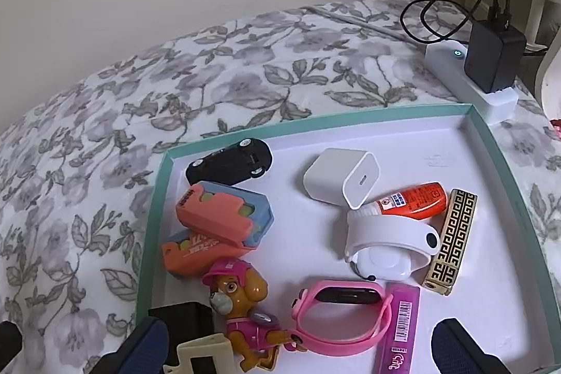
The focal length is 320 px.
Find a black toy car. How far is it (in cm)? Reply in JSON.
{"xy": [230, 162], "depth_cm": 25.9}
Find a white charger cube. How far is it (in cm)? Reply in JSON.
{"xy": [340, 176], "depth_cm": 21.5}
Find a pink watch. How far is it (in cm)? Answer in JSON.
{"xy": [338, 317], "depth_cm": 21.0}
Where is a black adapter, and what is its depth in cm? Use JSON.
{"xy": [493, 58], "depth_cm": 21.4}
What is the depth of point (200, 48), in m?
0.419
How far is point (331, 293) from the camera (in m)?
0.201
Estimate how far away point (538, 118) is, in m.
0.261
